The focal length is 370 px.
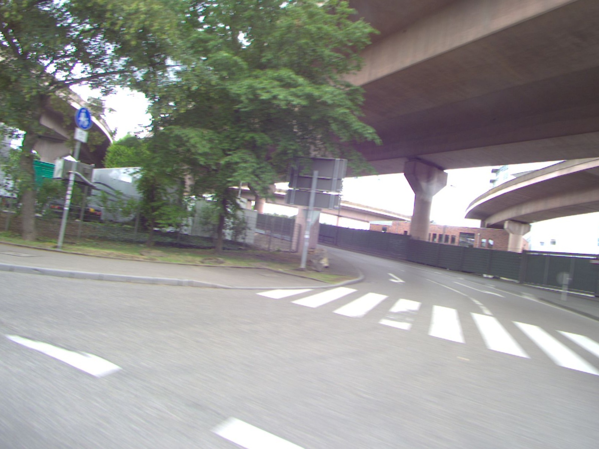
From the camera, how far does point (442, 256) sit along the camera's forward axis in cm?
3276

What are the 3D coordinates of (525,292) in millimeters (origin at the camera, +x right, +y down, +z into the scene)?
(12067, 3461, 18914)

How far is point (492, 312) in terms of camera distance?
10173 millimetres

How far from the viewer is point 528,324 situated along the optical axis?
8787 mm

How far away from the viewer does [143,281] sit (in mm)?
7945

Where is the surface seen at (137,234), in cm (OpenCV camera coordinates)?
(-836, 52, 1973)

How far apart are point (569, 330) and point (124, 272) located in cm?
1078

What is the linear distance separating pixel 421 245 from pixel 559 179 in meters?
21.2

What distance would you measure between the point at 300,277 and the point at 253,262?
134 inches

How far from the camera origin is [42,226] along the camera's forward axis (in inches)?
643

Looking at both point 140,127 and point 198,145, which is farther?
point 140,127

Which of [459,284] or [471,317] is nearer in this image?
[471,317]

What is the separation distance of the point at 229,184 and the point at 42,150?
54.9m

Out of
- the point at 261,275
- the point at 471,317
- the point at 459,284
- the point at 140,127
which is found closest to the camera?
the point at 471,317

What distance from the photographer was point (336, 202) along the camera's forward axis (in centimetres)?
1457

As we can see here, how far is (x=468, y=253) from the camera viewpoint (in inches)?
1202

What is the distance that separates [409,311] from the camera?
860cm

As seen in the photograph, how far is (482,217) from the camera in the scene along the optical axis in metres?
74.6

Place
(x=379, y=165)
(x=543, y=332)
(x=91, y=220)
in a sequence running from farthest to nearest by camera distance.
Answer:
(x=379, y=165) > (x=91, y=220) > (x=543, y=332)

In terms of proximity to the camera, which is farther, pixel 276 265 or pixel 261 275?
pixel 276 265

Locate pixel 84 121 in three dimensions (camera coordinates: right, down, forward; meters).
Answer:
(-6.04, -2.78, 10.92)

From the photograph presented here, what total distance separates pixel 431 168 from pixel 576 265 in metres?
16.9

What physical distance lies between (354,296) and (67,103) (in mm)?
15249
